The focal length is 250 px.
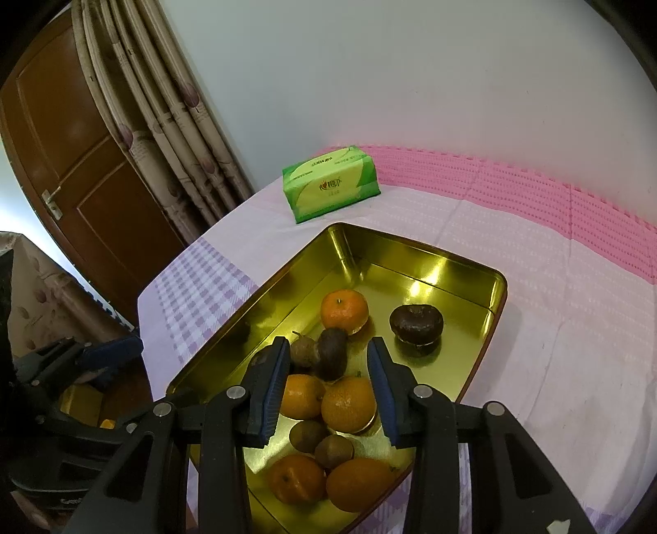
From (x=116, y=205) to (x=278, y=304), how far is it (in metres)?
1.29

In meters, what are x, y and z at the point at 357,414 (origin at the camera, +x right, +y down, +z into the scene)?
(0.019, 0.085, 0.145)

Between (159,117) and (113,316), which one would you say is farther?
(113,316)

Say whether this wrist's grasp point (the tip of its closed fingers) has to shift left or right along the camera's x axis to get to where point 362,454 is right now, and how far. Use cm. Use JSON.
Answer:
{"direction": "right", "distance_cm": 2.6}

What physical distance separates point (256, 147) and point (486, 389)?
1102 mm

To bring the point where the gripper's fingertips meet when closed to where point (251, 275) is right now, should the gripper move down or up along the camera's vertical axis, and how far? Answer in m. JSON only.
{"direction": "up", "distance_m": 0.045}

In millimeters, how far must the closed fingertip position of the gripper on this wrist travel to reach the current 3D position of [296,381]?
66

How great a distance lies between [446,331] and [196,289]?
35.8 centimetres

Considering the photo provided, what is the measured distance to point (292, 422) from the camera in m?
0.20

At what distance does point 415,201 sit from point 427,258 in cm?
17.5

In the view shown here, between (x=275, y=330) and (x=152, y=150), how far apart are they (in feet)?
3.98

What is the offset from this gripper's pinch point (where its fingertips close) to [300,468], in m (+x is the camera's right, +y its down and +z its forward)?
(-0.019, 0.091, 0.009)

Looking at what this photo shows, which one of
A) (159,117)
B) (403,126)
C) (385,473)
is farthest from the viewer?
(159,117)

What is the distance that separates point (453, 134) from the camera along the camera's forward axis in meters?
0.39

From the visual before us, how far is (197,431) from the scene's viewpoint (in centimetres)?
6.1

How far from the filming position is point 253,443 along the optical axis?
6.2 cm

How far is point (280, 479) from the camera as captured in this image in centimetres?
13.2

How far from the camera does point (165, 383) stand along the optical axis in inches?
10.50

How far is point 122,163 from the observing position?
2.720 feet

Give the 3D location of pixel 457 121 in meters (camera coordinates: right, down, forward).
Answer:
(0.246, -0.300, 0.363)

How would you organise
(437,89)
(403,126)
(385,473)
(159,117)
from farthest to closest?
(159,117), (403,126), (437,89), (385,473)

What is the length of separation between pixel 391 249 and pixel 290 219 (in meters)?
0.22

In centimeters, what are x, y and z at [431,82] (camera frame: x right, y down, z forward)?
(19.3, -36.7, 33.2)

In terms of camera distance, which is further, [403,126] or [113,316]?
[113,316]

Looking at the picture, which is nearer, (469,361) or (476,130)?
(469,361)

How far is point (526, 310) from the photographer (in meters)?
0.19

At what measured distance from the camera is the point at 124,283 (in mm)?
1128
